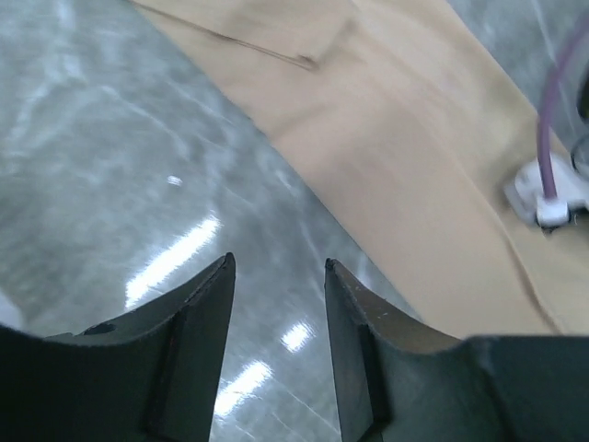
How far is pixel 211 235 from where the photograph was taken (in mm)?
295

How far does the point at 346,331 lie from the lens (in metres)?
0.092

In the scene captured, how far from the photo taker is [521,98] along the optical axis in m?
0.345

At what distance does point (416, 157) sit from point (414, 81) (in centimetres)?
7.1

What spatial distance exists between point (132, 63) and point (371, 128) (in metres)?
0.208

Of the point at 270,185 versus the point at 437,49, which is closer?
the point at 270,185

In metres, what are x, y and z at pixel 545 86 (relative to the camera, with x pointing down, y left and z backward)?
(-0.135, -0.247, -0.349)

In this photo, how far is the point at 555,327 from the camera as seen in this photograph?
34.2 centimetres

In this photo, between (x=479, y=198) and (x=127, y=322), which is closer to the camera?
(x=127, y=322)

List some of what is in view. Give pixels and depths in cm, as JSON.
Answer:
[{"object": "table", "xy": [92, 183], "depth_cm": 28.3}]

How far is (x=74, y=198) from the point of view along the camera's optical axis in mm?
280

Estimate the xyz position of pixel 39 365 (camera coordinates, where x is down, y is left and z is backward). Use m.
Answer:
(0.017, 0.030, -0.042)

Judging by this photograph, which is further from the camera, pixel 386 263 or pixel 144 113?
pixel 386 263

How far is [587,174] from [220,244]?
0.361 m

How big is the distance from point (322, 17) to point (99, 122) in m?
0.209

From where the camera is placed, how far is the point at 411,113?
326mm

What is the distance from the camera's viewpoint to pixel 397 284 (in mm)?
319

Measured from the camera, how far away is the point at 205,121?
0.977ft
